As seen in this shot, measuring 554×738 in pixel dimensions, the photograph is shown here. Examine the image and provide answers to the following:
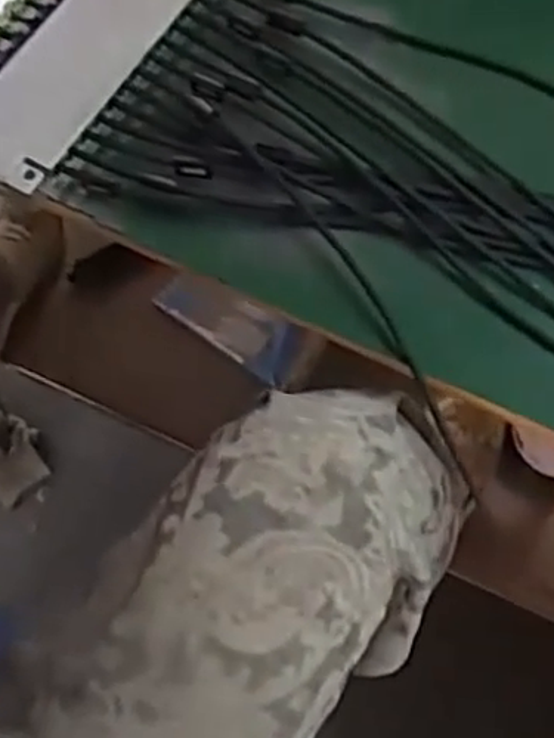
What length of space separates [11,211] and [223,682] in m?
0.624

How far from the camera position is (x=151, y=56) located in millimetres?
507

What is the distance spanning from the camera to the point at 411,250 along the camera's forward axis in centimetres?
49.6

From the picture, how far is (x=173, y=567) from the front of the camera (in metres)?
0.434

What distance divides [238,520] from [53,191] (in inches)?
7.51

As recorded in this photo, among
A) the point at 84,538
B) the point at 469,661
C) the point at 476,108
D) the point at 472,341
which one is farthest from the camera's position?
the point at 84,538

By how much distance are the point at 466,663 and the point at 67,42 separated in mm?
744

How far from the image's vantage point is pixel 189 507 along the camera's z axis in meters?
0.444

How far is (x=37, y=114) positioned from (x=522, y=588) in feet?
2.296

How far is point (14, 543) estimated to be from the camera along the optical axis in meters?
1.198

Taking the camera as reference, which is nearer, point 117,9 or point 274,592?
point 274,592

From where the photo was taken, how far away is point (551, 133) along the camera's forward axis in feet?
1.711

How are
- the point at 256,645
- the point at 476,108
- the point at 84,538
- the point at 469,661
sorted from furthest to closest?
the point at 84,538
the point at 469,661
the point at 476,108
the point at 256,645

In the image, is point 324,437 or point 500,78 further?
point 500,78

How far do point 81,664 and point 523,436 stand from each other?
0.509 meters

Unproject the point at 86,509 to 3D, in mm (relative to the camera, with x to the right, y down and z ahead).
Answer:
(-239, 180, 1220)

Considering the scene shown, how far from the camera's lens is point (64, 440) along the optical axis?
123.1 centimetres

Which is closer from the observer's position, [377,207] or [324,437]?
[324,437]

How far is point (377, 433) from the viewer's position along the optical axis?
45.3cm

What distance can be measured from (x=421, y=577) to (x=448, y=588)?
0.566 meters

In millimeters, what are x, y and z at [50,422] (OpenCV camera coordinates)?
(-285, 70, 1231)

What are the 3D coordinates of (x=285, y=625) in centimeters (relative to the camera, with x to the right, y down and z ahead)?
(0.4, 11.5, 42.4)

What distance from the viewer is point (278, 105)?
513 mm
